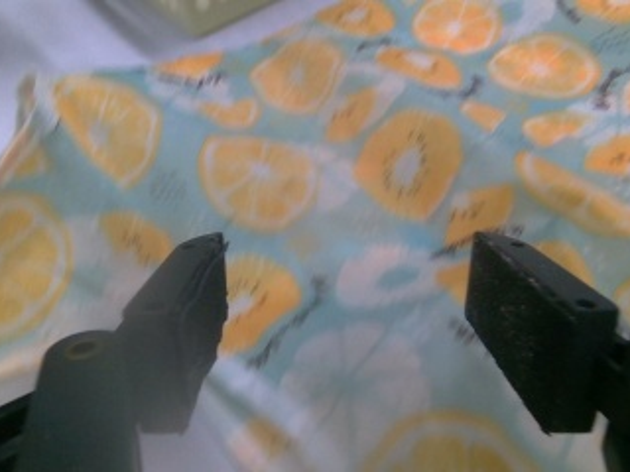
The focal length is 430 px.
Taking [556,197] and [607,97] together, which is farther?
[607,97]

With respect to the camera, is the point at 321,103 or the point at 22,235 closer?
the point at 22,235

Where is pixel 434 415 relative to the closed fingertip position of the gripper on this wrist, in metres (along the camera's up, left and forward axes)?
(-0.048, -0.029, 0.016)

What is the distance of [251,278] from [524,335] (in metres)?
0.111

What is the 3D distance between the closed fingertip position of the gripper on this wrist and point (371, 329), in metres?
0.048

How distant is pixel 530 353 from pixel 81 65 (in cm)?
30.5

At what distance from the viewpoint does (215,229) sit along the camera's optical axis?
0.183 metres

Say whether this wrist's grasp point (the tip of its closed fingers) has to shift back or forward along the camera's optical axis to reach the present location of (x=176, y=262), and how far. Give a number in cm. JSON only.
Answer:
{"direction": "back", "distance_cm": 3.0}

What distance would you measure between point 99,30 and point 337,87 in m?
0.190

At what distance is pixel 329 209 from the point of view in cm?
18.3

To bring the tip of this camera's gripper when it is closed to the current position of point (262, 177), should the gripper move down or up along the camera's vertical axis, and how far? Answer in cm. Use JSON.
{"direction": "up", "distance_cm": 3.3}

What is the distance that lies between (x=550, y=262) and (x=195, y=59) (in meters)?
0.228

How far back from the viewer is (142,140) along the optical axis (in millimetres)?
208

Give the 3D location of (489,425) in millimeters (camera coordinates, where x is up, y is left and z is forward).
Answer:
(-55, -51, 125)

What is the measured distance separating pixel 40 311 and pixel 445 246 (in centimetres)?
16.1

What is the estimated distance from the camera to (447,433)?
0.409ft

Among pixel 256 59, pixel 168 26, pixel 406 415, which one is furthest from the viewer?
pixel 168 26

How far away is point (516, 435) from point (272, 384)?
7.6 centimetres

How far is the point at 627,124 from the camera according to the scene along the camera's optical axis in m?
0.191

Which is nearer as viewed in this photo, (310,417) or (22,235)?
(310,417)

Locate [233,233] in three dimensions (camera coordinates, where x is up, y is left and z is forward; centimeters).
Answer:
(0.1, 3.5, 18.1)

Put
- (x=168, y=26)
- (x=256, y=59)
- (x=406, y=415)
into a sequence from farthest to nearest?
(x=168, y=26)
(x=256, y=59)
(x=406, y=415)

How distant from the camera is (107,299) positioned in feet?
0.560

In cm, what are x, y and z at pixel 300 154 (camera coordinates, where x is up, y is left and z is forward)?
(3.9, 0.7, 20.3)

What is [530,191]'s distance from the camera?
176 mm

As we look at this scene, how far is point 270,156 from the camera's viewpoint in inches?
7.96

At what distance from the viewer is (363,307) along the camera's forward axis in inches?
6.12
